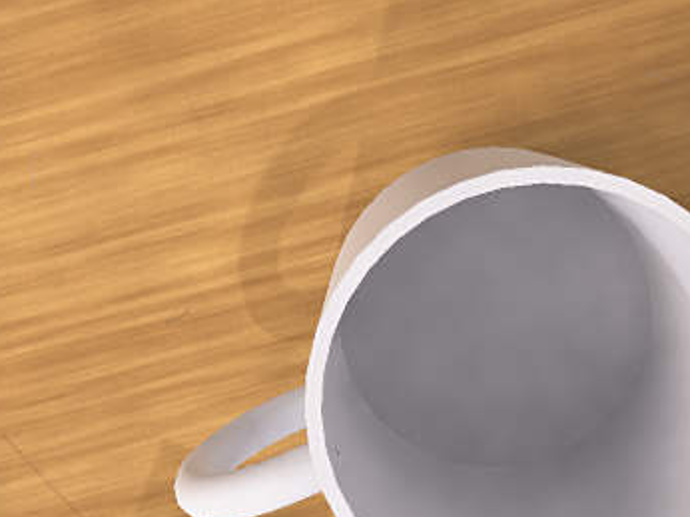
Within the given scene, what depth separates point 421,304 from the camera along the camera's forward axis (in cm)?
28.7

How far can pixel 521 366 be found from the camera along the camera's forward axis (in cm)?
28.8

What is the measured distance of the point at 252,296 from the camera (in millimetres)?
292

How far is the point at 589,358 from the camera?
0.944 feet

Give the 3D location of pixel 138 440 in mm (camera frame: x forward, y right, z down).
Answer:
(299, -55, 49)

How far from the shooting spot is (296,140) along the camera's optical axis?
0.286 meters

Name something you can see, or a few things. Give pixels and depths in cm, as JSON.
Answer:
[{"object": "mug", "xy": [519, 394], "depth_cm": 29.0}]

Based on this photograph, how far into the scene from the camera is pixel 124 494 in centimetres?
30.1

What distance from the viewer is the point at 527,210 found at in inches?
11.13

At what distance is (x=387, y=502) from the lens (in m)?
0.235
